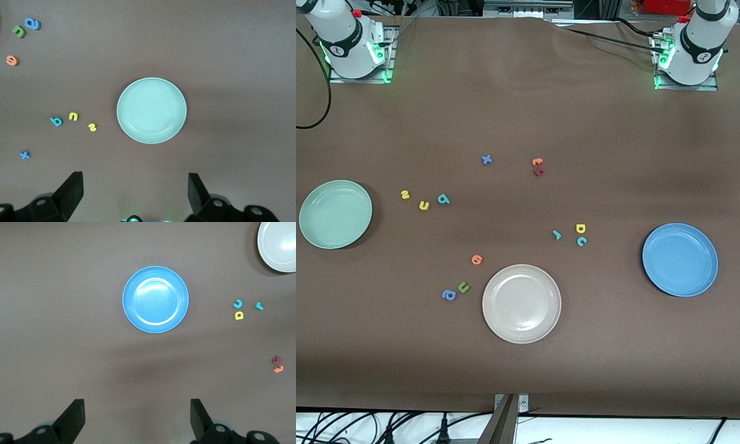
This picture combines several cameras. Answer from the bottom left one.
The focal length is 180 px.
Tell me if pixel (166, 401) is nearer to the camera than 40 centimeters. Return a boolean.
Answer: false
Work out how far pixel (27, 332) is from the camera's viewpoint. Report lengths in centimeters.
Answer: 57.1 centimeters or so.
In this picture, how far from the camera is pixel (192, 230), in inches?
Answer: Roughly 20.6 inches from the viewpoint.
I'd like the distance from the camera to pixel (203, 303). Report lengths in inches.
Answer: It's 22.1 inches away.
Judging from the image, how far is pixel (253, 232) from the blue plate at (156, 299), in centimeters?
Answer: That's roughly 34.9 centimeters.
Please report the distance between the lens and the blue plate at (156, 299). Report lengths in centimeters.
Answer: 55.2 centimeters or so.
